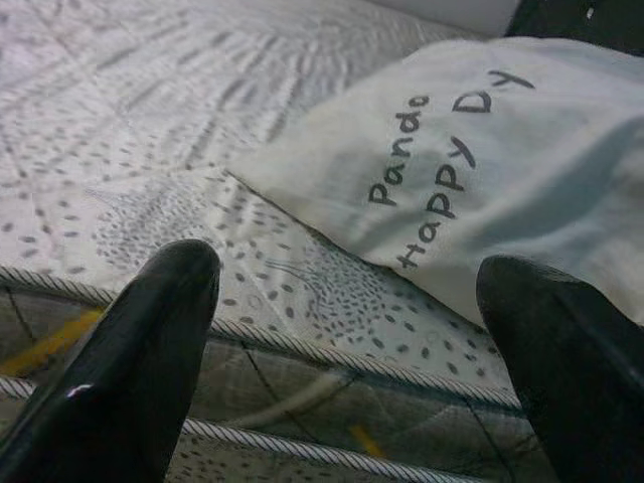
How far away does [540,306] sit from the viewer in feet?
0.247

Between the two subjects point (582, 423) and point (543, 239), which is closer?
point (582, 423)

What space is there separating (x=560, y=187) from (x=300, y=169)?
0.184m

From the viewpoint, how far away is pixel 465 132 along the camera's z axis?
0.256m

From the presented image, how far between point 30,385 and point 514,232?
1.011 ft

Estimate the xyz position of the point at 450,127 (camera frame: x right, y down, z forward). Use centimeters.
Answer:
(7.9, -7.3, 26.2)

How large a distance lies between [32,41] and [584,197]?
581 mm

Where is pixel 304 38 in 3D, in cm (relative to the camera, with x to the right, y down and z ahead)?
(-4.4, -38.8, 78.5)

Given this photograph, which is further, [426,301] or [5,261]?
[426,301]

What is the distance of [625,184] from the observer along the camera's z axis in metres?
0.206

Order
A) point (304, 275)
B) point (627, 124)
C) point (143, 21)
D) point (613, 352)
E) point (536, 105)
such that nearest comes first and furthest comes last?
1. point (613, 352)
2. point (627, 124)
3. point (536, 105)
4. point (304, 275)
5. point (143, 21)

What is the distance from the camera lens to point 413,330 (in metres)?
0.285

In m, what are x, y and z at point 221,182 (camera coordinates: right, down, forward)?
(-0.092, -0.051, 0.358)

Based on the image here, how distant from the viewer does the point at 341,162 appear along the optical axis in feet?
1.000

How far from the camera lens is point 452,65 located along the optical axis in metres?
0.303

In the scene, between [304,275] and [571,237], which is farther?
[304,275]

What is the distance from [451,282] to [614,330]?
0.210 meters

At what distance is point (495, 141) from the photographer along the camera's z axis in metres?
0.245

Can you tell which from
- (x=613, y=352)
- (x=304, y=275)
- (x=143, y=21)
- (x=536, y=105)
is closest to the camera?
(x=613, y=352)

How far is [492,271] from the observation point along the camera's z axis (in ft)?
0.316

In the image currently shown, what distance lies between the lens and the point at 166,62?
1.728 feet

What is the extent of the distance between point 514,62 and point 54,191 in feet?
1.127

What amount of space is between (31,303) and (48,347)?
0.092 ft
